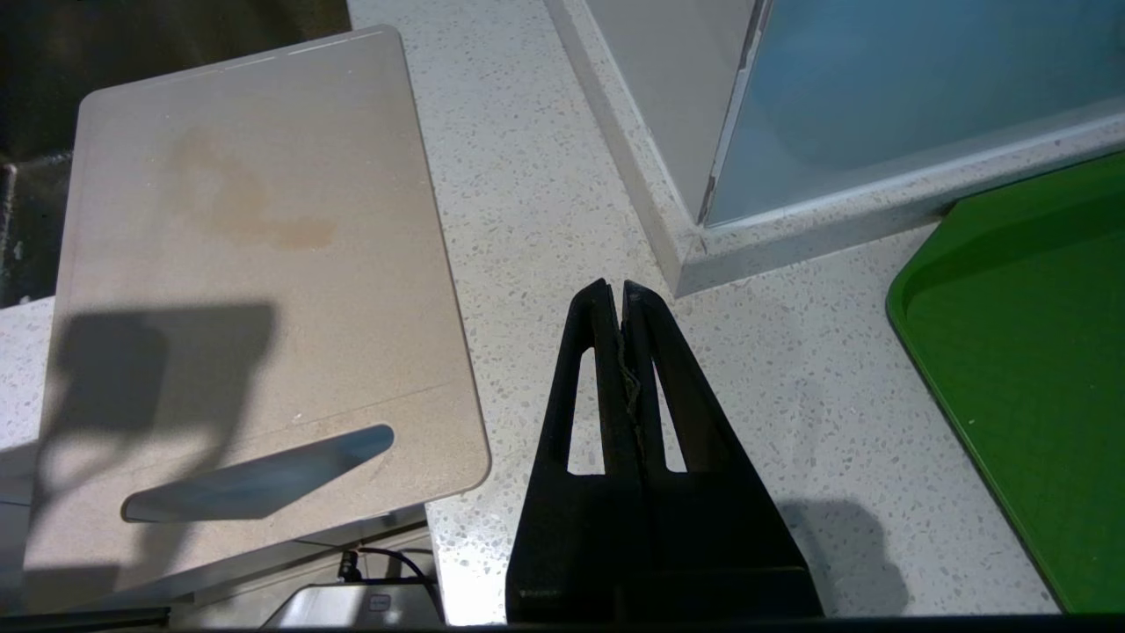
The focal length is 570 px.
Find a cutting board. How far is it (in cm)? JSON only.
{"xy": [256, 265], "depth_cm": 40.0}
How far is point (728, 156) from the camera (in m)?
0.280
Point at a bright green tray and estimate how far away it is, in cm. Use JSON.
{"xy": [1027, 369], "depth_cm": 33.9}
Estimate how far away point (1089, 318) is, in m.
0.350
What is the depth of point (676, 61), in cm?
29.3
